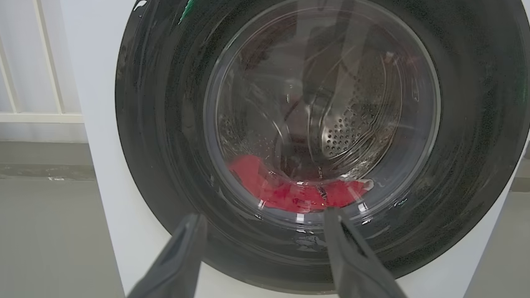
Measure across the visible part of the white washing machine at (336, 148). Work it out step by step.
True size ≈ 51.0 cm
Opposite edges: (91, 148), (523, 148)
Size in the image = 523 − 91 = 432 px
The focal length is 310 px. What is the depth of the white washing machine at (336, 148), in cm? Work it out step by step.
Depth = focal length × true size / size in the image = 310 × 51.0 / 432 = 36.6 cm
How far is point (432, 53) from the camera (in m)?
0.329
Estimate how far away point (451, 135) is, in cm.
36.1
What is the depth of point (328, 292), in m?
0.430
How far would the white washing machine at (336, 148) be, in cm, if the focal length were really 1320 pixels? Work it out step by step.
Depth = focal length × true size / size in the image = 1320 × 51.0 / 432 = 155.8 cm
